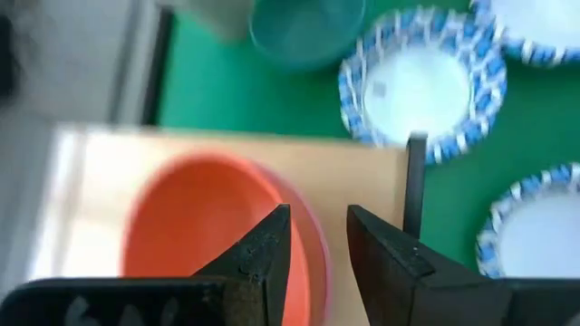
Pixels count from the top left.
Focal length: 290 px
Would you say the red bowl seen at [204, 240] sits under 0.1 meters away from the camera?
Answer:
No.
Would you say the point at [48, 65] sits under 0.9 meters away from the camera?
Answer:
No.
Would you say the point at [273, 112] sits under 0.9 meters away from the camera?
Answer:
Yes.
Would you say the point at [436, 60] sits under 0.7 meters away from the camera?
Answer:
Yes.
